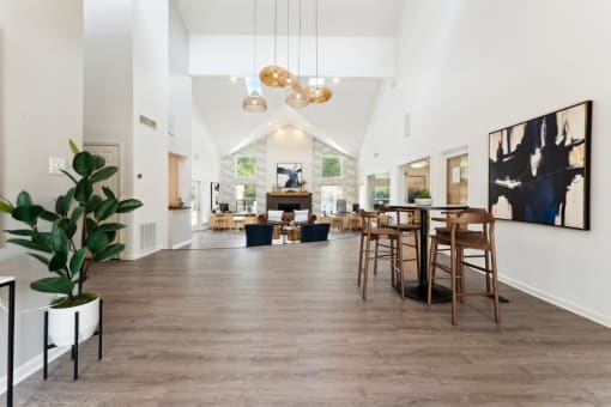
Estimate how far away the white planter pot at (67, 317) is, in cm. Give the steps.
Edges: (48, 322), (99, 322)
True size ≈ 29.9 cm
Apparent size = 99 − 48 = 51 px
Focal length ≈ 280 px
Distance = focal length × true size ÷ apparent size = 280 × 29.9 ÷ 51 = 164.2 cm
